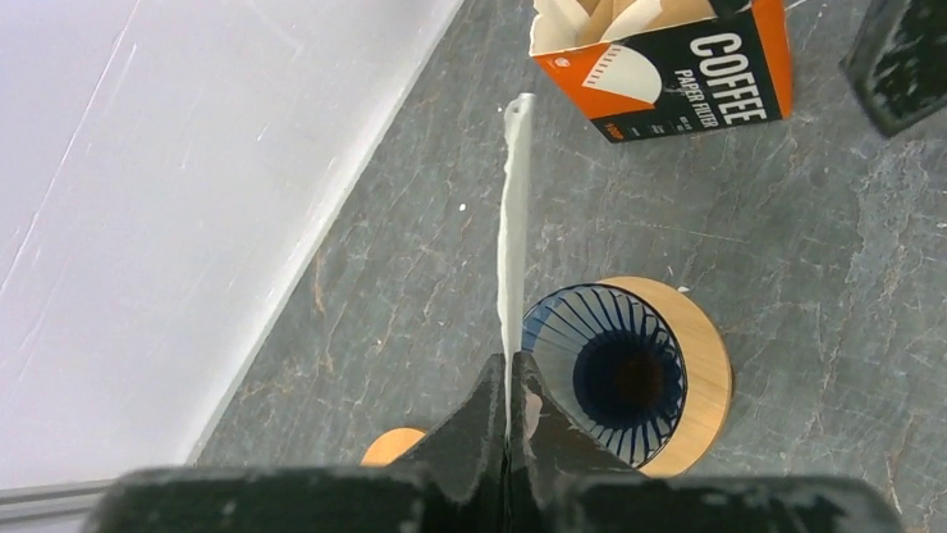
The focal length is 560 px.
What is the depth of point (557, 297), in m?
0.285
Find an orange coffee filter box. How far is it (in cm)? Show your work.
Pixel: (666, 69)
Edge pixels: (540, 64), (790, 64)
Apparent span = 790 - 540 = 250 px
Real span: about 15.3 cm
Distance from the camera = focal length * real span / apparent span = 560 * 15.3 / 250 = 34.3 cm
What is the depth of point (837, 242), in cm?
35.6
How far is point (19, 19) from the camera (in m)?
0.387
